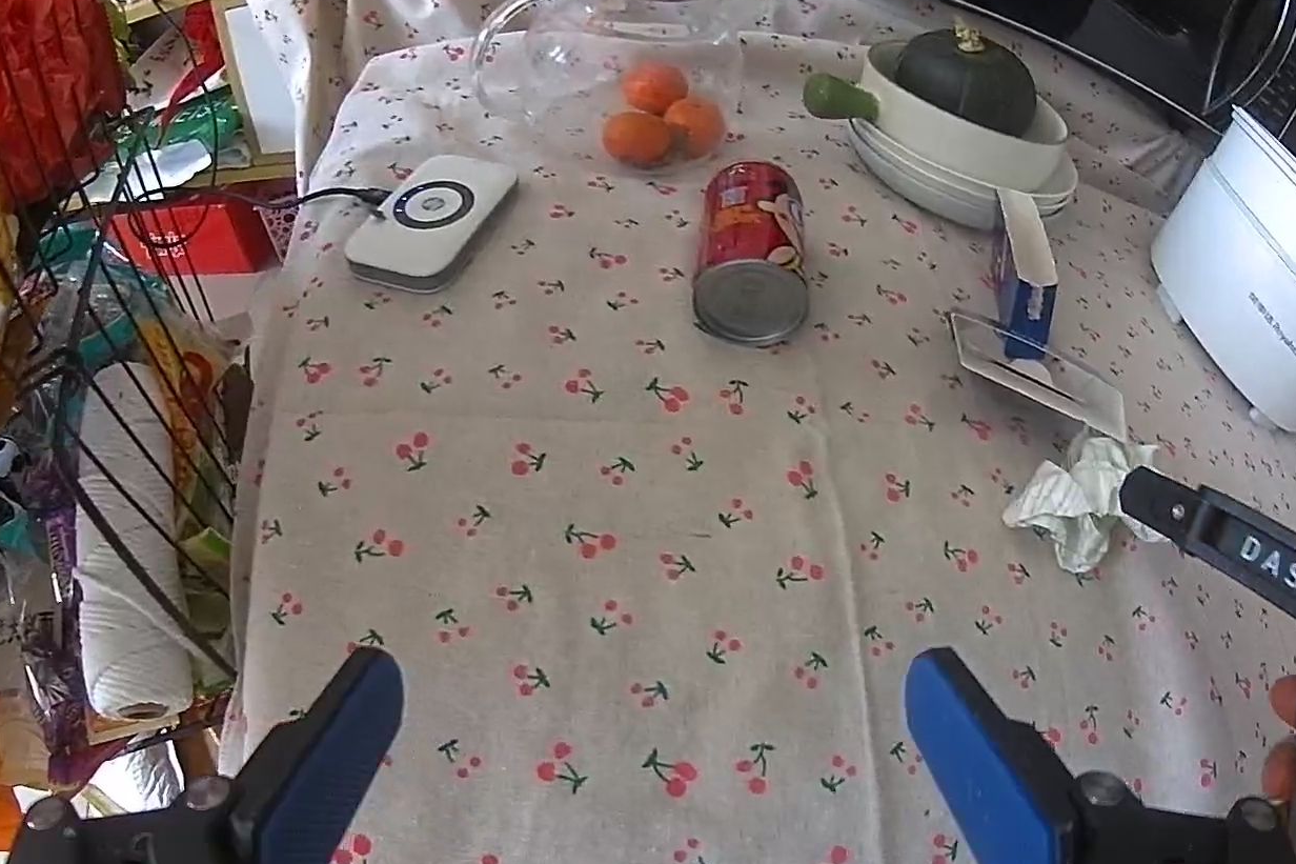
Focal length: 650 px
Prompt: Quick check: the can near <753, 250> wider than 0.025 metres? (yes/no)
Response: Yes.

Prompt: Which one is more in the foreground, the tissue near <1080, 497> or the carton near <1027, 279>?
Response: tissue

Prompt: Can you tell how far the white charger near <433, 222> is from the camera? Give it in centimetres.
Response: 28.5

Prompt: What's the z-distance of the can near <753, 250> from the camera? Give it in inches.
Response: 10.0

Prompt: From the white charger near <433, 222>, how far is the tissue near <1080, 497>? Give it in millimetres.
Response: 321

